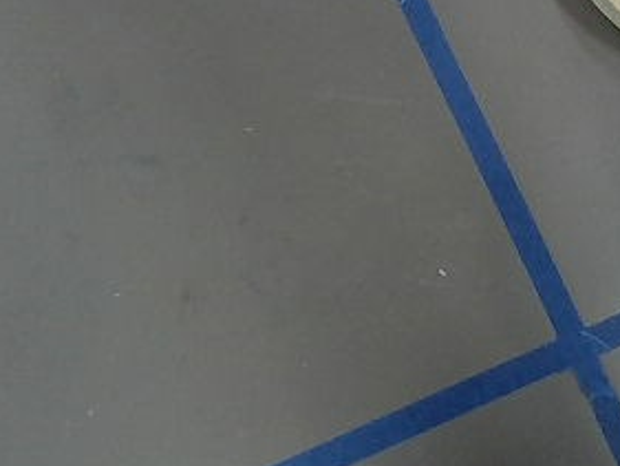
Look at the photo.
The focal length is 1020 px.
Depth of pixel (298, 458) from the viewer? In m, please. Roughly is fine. 0.33 m
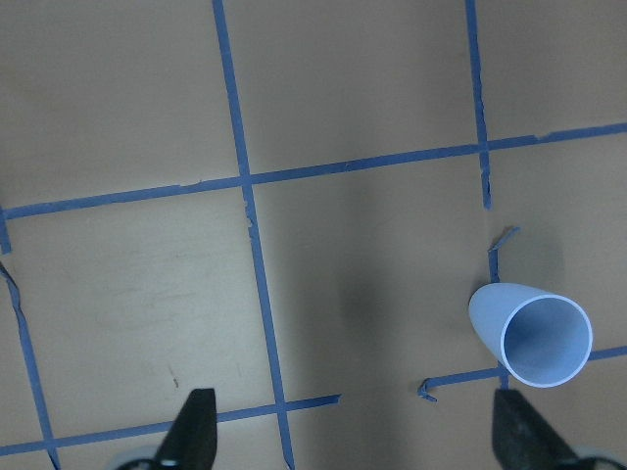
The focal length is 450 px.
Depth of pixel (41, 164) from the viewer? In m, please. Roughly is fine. 0.46 m
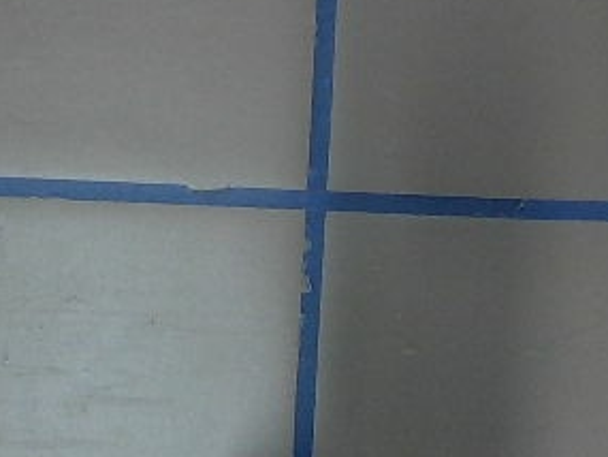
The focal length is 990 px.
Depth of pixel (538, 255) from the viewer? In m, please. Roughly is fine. 0.50 m
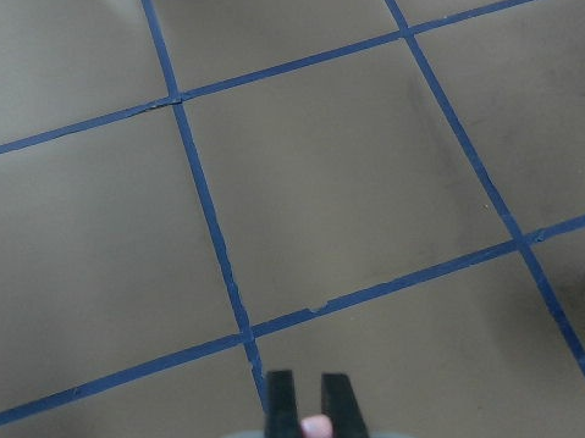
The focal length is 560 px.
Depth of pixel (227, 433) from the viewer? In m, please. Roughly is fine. 0.43 m
